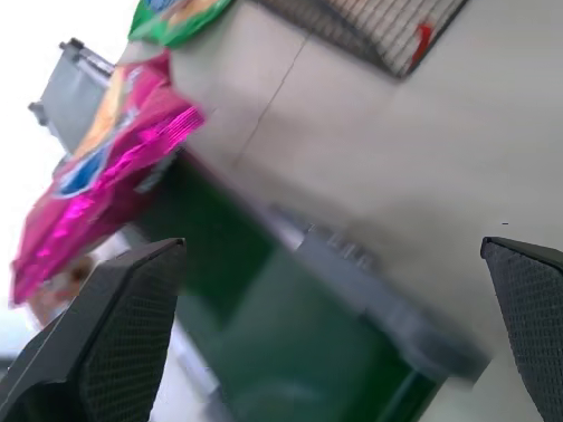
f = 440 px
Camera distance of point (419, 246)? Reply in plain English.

Relative to the camera, point (419, 246) sits at a depth of 24.0cm.

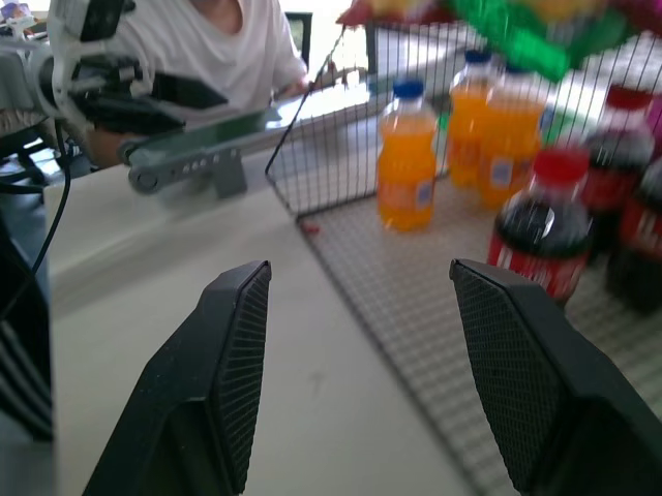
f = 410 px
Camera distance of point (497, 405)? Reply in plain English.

Relative to the camera, point (497, 405) sits at a depth of 7.7cm.

